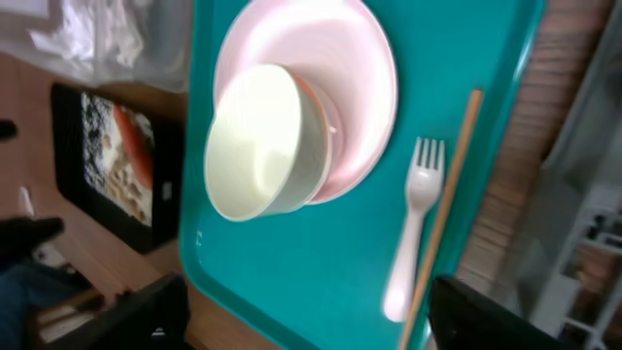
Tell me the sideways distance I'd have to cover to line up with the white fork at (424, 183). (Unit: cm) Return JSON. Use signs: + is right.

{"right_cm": 8.6}

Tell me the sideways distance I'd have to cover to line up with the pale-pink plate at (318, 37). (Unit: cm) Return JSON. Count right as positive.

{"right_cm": 0.7}

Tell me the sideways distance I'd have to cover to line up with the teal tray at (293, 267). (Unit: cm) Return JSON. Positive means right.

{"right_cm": -1.7}

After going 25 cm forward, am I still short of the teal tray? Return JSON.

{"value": false}

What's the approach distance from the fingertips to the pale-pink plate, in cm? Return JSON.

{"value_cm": 21.8}

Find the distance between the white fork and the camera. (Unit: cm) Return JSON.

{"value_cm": 23.7}

